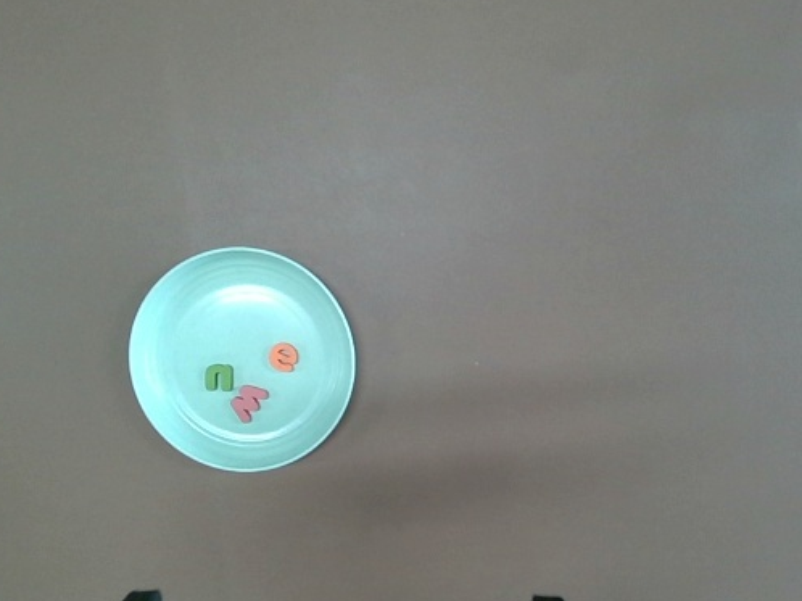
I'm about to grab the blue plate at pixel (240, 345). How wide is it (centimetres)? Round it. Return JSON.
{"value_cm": 20}
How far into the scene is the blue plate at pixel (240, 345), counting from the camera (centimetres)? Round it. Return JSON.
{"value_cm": 57}
